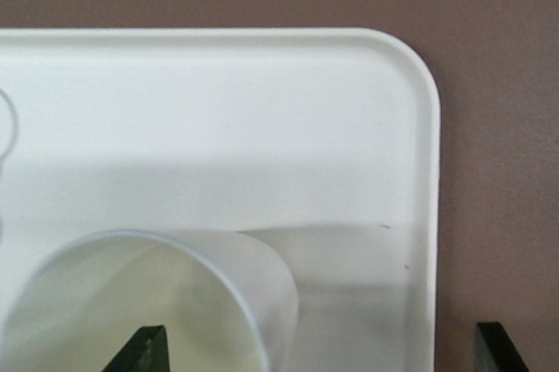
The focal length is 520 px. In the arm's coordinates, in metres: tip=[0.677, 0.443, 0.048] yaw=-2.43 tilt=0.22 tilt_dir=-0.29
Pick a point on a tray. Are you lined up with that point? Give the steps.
Tray: at (193, 128)
Spot straight below the gripper: (341, 297)
Offset right in the picture ~ -0.063 m
Offset up in the picture ~ 0.071 m
Picture right, in the arm's axes = (cos(yaw), sin(yaw)) = (cos(-2.43), sin(-2.43)) = (-0.757, -0.653)
Picture up, in the arm's axes = (-sin(yaw), cos(yaw)) = (0.653, -0.757)
Move = offset right * picture right + offset up * picture up = -0.063 * (-0.757, -0.653) + 0.071 * (0.653, -0.757) = (0.094, -0.013) m
New position = tip + move = (0.677, 0.443) + (0.094, -0.013) = (0.771, 0.430) m
Length of the move = sqrt(0.094**2 + (-0.013)**2) = 0.095 m
Lined up (within 0.02 m)? 0.095 >= 0.02, so no
